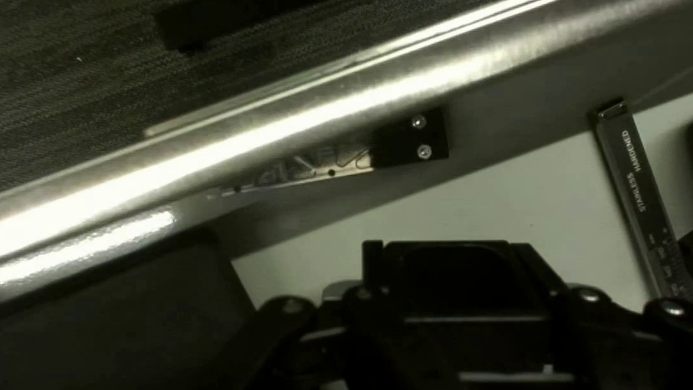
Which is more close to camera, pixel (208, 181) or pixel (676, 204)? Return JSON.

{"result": "pixel (208, 181)"}

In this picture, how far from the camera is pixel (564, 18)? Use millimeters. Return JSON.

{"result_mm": 127}

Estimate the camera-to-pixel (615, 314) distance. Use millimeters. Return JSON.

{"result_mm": 115}

